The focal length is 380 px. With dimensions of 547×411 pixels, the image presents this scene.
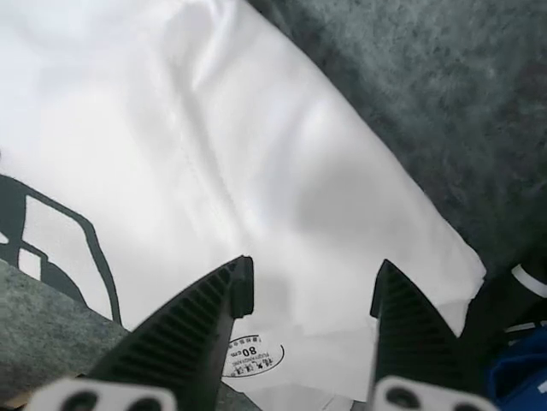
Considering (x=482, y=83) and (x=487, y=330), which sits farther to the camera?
(x=487, y=330)

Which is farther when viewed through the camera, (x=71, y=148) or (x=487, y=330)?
(x=487, y=330)

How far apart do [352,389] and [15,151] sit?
17.2cm

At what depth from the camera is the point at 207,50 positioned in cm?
13.0

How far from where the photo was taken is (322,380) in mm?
172

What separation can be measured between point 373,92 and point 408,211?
45 mm

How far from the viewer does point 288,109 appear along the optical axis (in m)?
0.13

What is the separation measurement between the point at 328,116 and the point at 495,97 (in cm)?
6.2

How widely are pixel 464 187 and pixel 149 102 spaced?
124 millimetres

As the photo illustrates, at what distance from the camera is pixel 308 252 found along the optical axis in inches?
5.75

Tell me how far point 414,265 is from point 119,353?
105 mm

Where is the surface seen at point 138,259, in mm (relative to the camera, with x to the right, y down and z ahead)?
(-61, 23, 165)

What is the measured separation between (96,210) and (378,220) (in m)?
0.11

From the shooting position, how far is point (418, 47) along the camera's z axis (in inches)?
5.20

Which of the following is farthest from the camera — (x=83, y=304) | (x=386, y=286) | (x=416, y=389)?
(x=83, y=304)

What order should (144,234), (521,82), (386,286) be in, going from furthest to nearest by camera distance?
(144,234) → (521,82) → (386,286)

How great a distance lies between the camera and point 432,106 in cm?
14.0

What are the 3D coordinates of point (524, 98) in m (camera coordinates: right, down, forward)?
(0.087, -0.038, 0.138)

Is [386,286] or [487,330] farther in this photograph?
[487,330]

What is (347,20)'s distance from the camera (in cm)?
12.9

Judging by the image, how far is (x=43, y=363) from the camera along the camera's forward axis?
0.651 feet

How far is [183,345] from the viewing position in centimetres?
9.1

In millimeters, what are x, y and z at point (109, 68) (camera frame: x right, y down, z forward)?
(-61, -48, 136)
